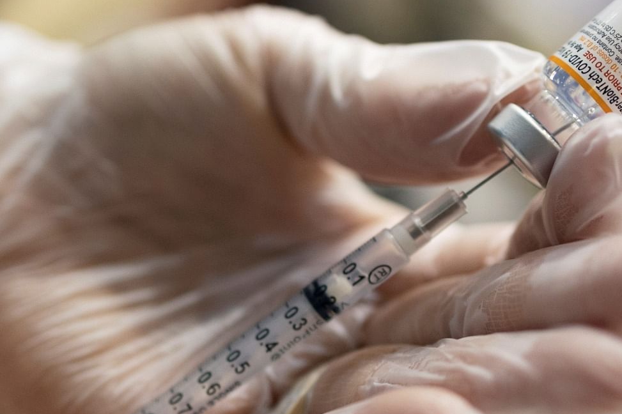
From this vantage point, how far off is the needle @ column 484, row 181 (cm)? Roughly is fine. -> 14 centimetres
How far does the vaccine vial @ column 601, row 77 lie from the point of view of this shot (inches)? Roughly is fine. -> 5 inches
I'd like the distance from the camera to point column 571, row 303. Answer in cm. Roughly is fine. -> 11 centimetres
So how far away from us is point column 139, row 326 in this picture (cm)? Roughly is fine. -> 17 centimetres
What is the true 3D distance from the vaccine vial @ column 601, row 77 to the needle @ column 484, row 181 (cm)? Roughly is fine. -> 3 centimetres
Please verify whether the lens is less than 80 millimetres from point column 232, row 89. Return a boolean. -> false
